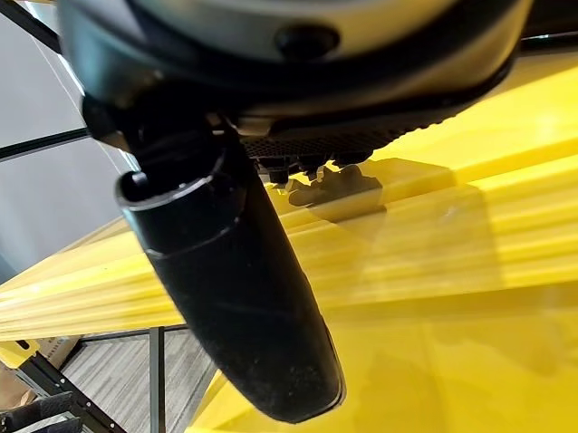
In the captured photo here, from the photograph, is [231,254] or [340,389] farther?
[340,389]

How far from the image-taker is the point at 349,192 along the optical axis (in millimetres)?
108

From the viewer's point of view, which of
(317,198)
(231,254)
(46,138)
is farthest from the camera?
(46,138)

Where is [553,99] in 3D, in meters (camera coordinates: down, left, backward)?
(-0.050, -0.114, -0.117)

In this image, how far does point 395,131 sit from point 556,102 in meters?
0.103

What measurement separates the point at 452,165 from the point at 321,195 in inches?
1.93

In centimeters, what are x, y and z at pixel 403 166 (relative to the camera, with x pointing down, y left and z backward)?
(-2.0, -4.7, -11.2)

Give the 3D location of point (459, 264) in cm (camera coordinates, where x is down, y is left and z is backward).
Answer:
(1.8, -6.3, -10.1)

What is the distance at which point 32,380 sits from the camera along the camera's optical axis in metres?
0.404

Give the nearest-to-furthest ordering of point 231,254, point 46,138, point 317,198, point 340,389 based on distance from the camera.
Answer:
point 231,254
point 340,389
point 317,198
point 46,138

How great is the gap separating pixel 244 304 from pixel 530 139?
0.109 metres

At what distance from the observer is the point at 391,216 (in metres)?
0.099

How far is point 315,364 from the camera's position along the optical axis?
0.229ft

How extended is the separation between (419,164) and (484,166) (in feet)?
0.070

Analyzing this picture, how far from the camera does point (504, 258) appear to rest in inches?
3.84

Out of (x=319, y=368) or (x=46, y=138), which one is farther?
(x=46, y=138)

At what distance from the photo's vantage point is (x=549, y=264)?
0.094 m

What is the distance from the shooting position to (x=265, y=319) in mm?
63

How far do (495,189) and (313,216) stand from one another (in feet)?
0.206

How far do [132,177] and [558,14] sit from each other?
0.298m

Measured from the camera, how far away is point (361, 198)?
10.4cm

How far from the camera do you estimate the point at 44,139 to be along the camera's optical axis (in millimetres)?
520

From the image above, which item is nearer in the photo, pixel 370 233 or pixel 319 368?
pixel 319 368
